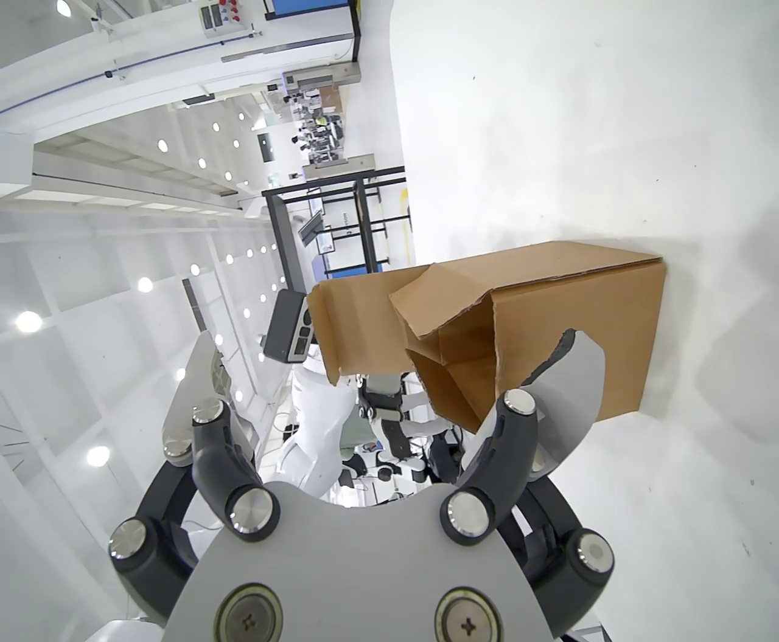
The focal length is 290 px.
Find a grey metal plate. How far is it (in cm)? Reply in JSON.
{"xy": [372, 574], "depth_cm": 5.1}
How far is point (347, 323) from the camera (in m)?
0.220
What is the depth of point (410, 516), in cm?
5.9
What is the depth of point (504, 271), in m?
0.144
